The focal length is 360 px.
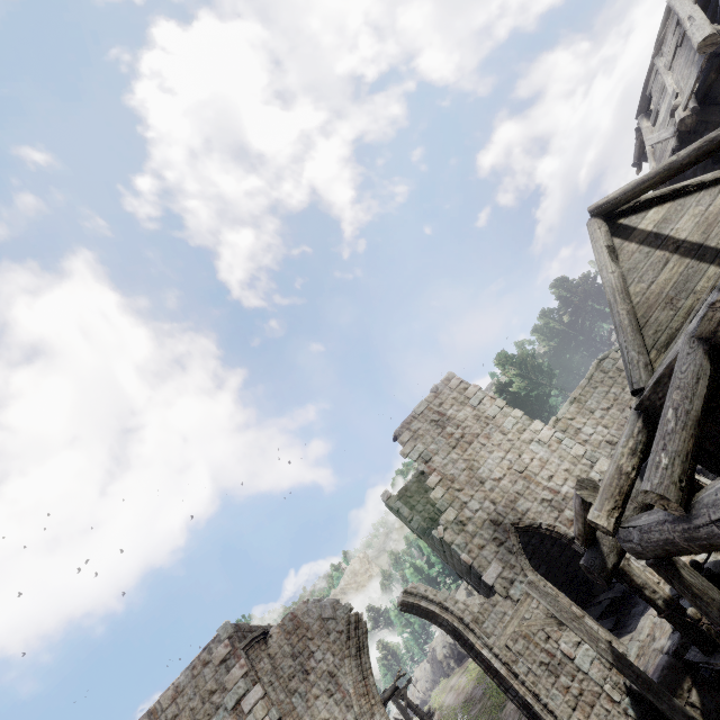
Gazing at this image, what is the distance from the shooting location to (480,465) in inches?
551

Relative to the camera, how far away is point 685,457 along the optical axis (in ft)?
13.6

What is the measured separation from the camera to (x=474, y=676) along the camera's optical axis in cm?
3020

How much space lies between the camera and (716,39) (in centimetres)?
1142

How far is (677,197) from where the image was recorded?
943 centimetres

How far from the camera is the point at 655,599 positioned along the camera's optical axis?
6969mm

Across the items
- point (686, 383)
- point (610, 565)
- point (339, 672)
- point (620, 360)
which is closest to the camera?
point (686, 383)

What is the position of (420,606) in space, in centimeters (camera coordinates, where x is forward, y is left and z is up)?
(1172, -196, -804)

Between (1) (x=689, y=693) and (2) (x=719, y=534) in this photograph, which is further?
(1) (x=689, y=693)

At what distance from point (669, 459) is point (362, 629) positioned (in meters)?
11.6

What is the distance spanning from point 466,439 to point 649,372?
8444 mm

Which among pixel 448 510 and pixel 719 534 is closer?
pixel 719 534

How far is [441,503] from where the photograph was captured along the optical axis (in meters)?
13.4

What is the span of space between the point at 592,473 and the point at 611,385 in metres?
4.95

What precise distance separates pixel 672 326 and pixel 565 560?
514 inches

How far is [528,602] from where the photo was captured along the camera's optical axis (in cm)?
740

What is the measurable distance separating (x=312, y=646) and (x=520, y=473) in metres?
9.29

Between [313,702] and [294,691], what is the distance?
69 cm

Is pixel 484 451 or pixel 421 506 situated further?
pixel 421 506

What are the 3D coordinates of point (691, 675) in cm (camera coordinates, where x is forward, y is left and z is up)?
(786, -723, -689)

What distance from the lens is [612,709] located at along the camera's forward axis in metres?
9.43

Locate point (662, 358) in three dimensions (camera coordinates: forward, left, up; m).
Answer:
(7.29, -6.11, 0.03)

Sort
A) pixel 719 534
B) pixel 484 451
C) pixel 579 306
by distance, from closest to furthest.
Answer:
1. pixel 719 534
2. pixel 484 451
3. pixel 579 306
